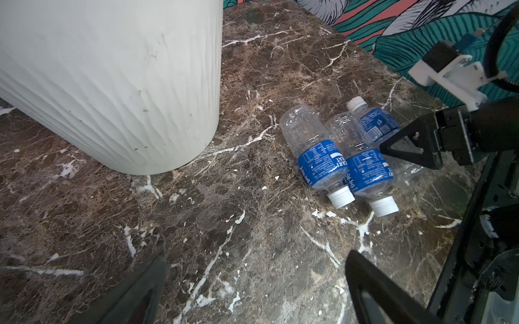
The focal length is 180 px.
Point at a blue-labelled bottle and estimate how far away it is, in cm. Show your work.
Pixel: (323, 166)
Edge pixels: (291, 108), (345, 205)
Size in the image = sqrt((345 - 291)**2 + (205 - 108)**2) = 111 px
True size ~ 15.9 cm
Depth = focal length * true size / size in the image = 180 * 15.9 / 111 = 25.8 cm
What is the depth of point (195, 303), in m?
0.218
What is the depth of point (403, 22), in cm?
48.9
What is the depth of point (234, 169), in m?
0.303
